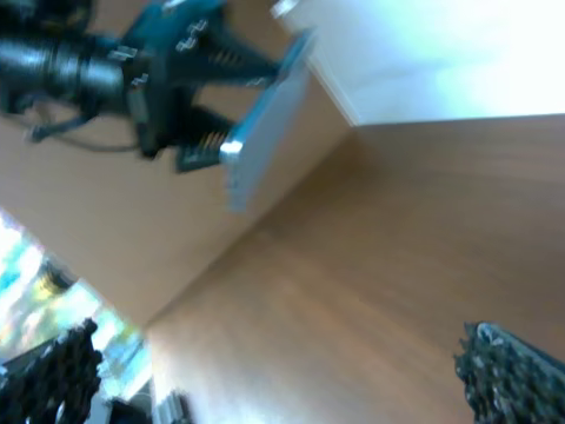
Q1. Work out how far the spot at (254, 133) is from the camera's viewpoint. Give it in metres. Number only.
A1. 0.259

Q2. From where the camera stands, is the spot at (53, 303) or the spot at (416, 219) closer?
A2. spot at (416, 219)

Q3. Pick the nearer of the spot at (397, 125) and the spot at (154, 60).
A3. spot at (154, 60)

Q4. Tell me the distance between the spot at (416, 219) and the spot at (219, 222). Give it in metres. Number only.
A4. 0.534

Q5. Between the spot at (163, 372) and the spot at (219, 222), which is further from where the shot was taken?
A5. spot at (219, 222)

